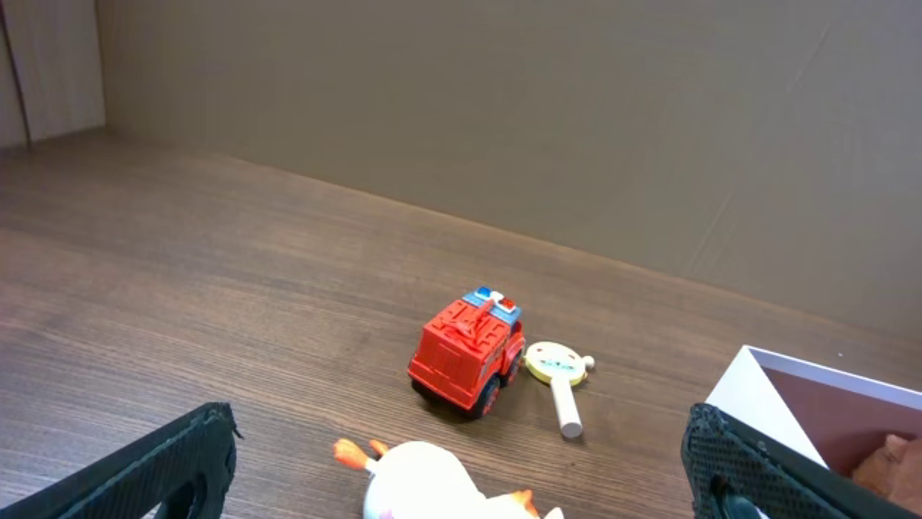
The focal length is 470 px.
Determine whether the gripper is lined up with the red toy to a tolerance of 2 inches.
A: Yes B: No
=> B
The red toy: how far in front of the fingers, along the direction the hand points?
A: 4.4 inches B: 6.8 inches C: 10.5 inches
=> B
